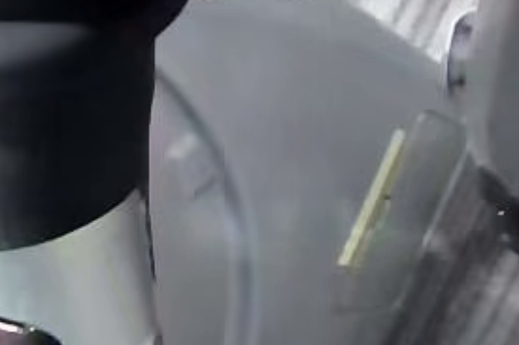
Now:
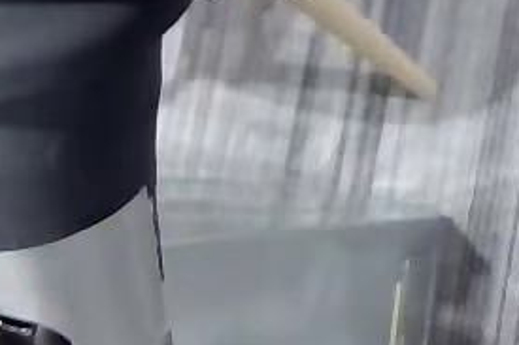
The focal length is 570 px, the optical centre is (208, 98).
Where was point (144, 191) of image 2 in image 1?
on the gripper
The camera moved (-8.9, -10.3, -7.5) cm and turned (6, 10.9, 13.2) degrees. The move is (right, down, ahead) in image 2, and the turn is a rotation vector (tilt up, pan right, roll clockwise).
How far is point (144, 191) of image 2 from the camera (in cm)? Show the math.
In image 1: it moves with the camera, so can't triangulate
Depth by eye ~ 7.1 cm
